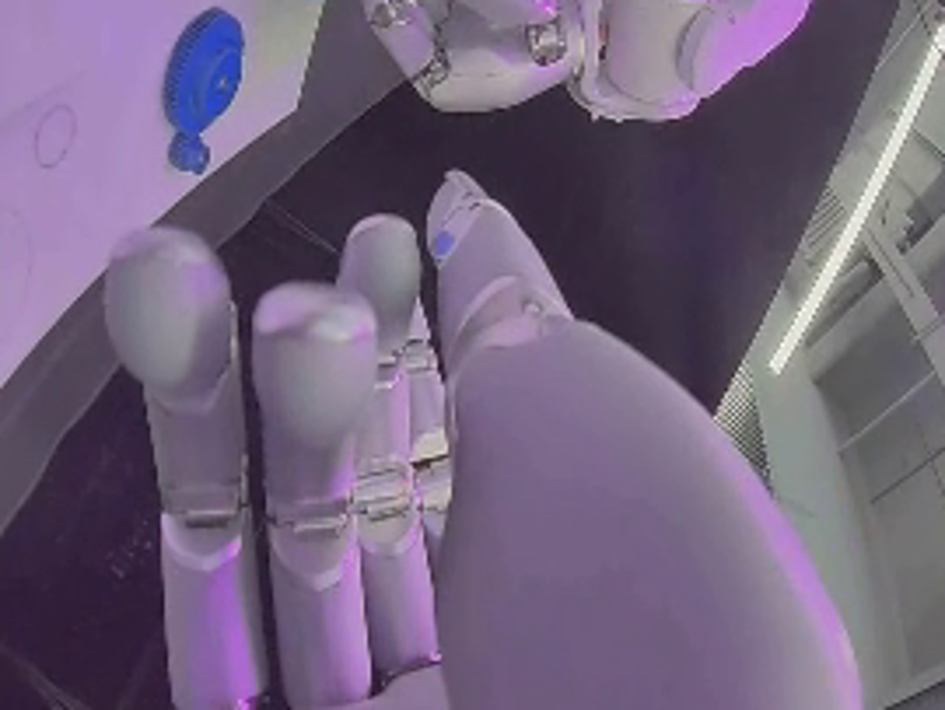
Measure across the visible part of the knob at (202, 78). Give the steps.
Actual size ≈ 5.8 cm
Edges: (196, 135), (210, 10)
Size in the image = √((210 - 196)² + (135 - 10)²) = 126 px
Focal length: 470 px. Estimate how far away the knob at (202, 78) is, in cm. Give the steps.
Depth = focal length × actual size / size in the image = 470 × 5.8 / 126 = 21.6 cm
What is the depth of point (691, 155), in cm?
113.1
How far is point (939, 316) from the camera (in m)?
1.873
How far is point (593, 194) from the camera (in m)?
1.163
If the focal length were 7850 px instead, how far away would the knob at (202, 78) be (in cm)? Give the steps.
Depth = focal length × actual size / size in the image = 7850 × 5.8 / 126 = 361.3 cm
